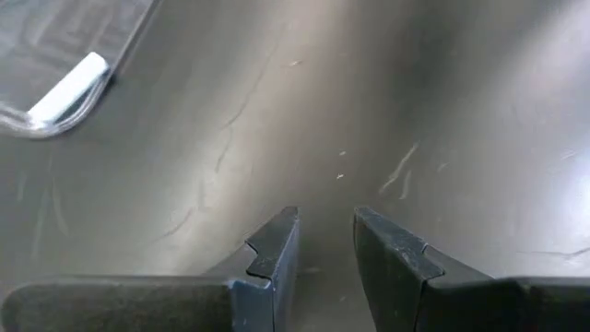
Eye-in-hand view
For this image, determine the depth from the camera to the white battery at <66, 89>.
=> 6.1in
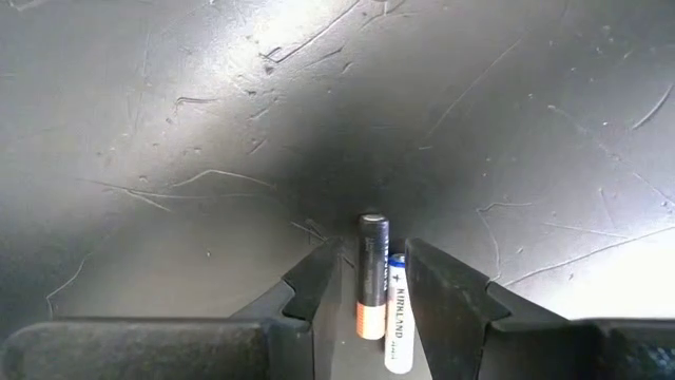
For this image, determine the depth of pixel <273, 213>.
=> 4.7in
